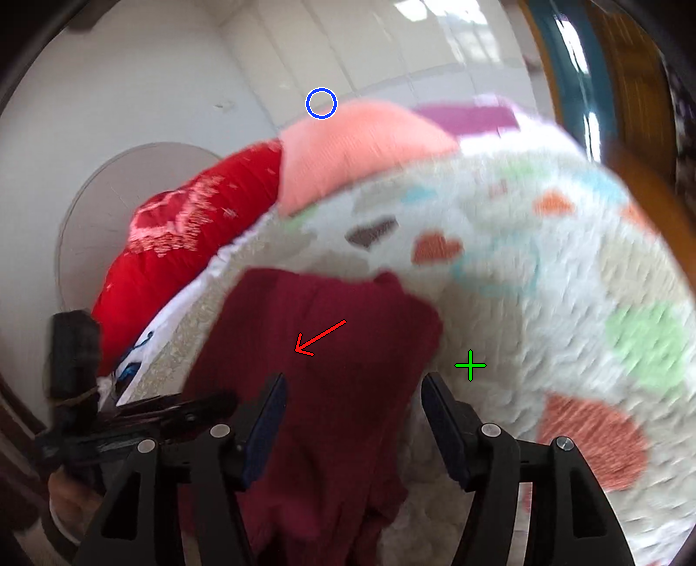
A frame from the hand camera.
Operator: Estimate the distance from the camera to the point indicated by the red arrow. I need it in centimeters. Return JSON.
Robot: {"estimate_cm": 18.2}
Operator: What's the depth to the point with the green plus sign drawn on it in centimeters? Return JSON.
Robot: {"estimate_cm": 18.1}
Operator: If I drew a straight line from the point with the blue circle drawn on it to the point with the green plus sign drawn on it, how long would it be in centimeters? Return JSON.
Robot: {"estimate_cm": 231.3}
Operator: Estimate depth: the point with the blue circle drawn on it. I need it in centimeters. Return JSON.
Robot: {"estimate_cm": 171.0}
